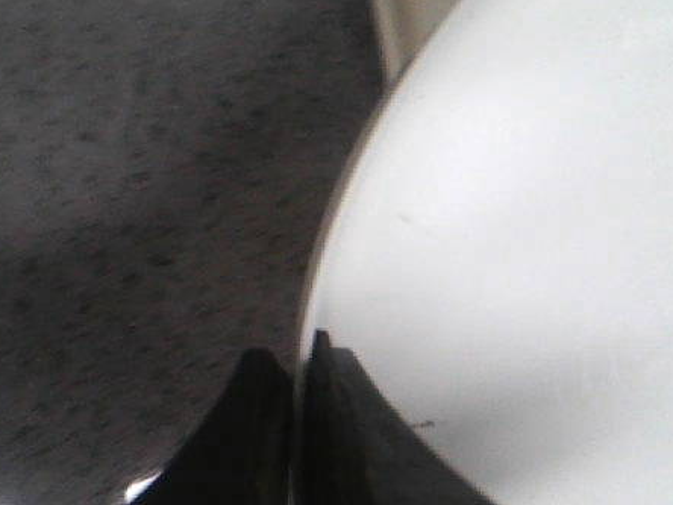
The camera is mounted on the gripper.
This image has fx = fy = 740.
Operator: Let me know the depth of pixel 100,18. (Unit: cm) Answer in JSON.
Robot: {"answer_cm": 21.4}
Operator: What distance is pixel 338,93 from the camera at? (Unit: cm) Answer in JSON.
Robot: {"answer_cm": 23.4}
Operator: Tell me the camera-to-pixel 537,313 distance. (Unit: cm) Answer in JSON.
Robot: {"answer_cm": 14.8}
